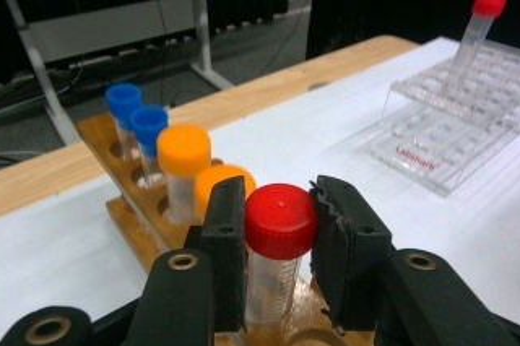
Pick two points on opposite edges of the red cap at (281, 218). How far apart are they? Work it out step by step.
Real span: about 2.1 cm
Endpoints: (281, 184), (281, 259)
Span in pixels = 259 - 184 = 75 px
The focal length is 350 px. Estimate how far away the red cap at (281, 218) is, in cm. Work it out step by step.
Depth = focal length * real span / span in pixels = 350 * 2.1 / 75 = 9.8 cm
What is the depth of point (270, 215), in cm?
8.8
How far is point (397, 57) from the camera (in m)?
0.512
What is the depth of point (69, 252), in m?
0.255
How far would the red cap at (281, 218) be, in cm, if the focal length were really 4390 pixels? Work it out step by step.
Depth = focal length * real span / span in pixels = 4390 * 2.1 / 75 = 122.9 cm
